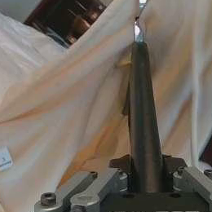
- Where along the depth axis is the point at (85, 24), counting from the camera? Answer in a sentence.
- The point at (85, 24) appears at a camera distance of 2.67 meters.
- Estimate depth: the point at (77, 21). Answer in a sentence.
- From the lens, the point at (77, 21) is about 2.73 meters away.
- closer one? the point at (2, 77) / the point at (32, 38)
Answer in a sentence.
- Looking at the point at (2, 77) and the point at (32, 38), what sits nearer the lens is the point at (2, 77).
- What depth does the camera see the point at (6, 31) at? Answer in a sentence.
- In this image, the depth of the point at (6, 31) is roughly 1.34 meters.
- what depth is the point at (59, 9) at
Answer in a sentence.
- Along the camera's viewing axis, the point at (59, 9) is 3.71 meters out.
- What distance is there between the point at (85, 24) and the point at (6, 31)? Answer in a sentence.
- The estimated distance from the point at (6, 31) to the point at (85, 24) is 1.40 meters.
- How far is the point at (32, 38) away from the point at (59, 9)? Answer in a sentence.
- distance from the point at (32, 38) to the point at (59, 9) is roughly 2.24 meters
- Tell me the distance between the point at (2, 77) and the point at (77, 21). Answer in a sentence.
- The distance from the point at (2, 77) to the point at (77, 21) is 2.07 meters.
